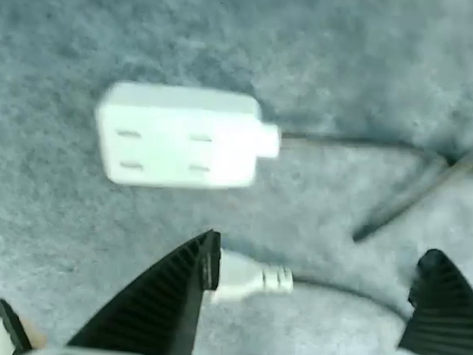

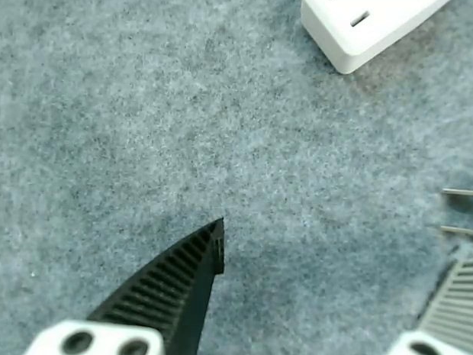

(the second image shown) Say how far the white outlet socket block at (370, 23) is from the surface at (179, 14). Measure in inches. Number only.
3.0
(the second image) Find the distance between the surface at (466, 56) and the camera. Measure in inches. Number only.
4.7
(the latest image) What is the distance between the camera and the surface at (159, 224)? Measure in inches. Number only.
5.5
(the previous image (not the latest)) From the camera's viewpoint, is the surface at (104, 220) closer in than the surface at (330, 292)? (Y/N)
Y
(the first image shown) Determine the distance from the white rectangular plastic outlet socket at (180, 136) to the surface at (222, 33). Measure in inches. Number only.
1.3
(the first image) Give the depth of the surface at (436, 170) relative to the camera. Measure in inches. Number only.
5.4
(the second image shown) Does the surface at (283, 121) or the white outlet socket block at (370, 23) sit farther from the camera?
surface at (283, 121)
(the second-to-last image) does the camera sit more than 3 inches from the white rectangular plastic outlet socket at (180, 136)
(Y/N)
Y
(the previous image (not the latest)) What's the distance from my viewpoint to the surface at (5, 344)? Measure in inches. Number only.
8.3
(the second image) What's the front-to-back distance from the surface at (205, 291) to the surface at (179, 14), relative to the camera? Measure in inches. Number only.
1.3
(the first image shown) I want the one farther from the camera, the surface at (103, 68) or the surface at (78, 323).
surface at (78, 323)
